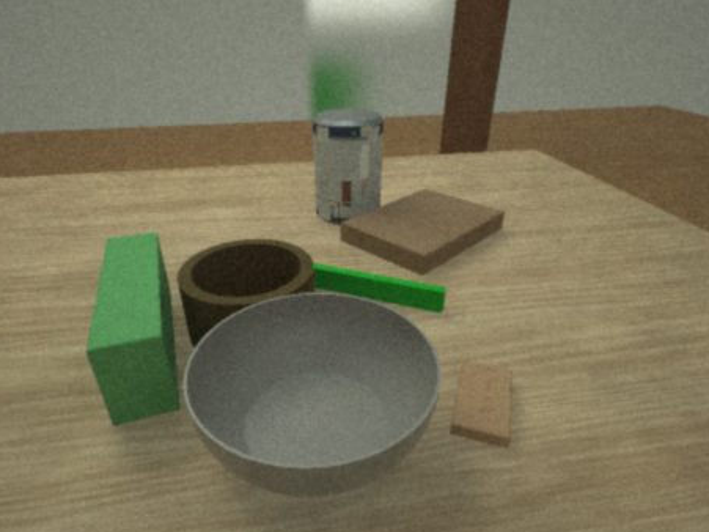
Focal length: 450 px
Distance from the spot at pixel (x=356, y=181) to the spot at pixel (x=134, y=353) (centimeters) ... 29.6
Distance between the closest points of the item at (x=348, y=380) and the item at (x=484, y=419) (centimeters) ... 2.3
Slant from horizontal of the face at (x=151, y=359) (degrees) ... 90
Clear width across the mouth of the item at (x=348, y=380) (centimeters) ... 12.2
